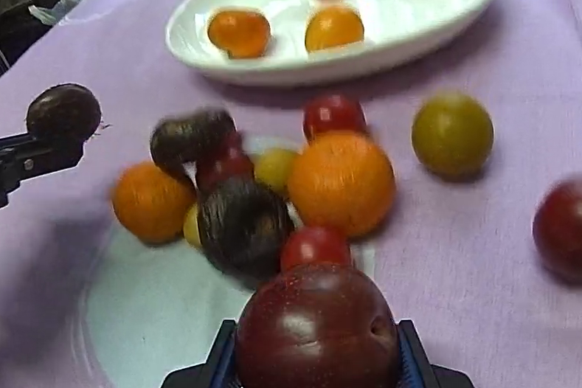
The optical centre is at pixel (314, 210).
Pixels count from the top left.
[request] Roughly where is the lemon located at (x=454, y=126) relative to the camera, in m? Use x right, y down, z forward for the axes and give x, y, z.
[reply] (0.058, -0.039, 0.187)
